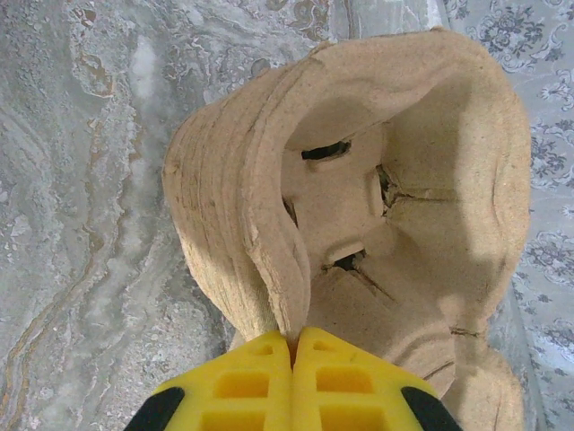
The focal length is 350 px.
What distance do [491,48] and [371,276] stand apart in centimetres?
29.0

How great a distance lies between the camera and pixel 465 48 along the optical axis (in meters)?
0.097

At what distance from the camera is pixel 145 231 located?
0.200 metres

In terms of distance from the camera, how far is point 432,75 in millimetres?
97

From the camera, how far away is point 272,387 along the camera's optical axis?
0.210 ft

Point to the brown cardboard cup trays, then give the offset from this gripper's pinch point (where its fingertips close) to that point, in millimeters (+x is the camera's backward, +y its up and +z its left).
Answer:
[359, 180], offset (-48, 50, -27)

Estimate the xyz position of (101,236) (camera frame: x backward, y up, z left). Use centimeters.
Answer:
(-18.9, -1.1, 10.1)

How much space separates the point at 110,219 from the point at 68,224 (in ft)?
0.066

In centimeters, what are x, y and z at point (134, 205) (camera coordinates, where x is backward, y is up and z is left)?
(-19.6, 0.6, 8.6)

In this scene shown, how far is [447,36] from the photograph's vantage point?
94 millimetres

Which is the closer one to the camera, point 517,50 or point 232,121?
point 232,121

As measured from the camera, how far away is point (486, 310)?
13.5 centimetres

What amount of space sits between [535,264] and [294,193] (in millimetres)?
382

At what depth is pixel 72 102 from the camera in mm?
178

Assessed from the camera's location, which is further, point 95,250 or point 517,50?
point 517,50

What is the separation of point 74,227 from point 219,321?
0.102m

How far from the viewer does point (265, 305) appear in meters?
0.089

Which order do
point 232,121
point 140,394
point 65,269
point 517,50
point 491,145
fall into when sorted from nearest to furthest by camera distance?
point 232,121, point 491,145, point 65,269, point 140,394, point 517,50
